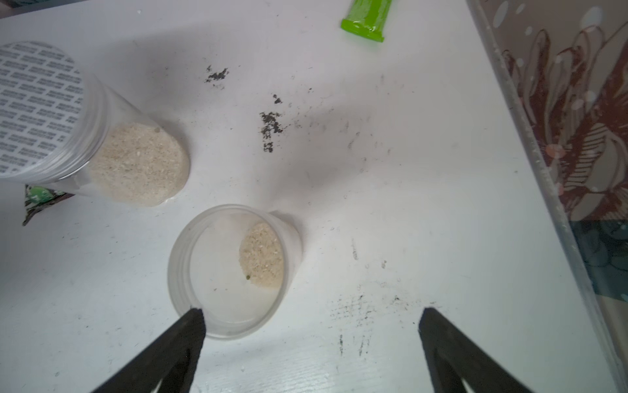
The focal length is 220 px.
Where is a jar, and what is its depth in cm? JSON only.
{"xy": [79, 142], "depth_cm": 13.2}
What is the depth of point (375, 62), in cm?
27.3
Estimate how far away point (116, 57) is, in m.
0.272
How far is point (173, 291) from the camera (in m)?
0.115
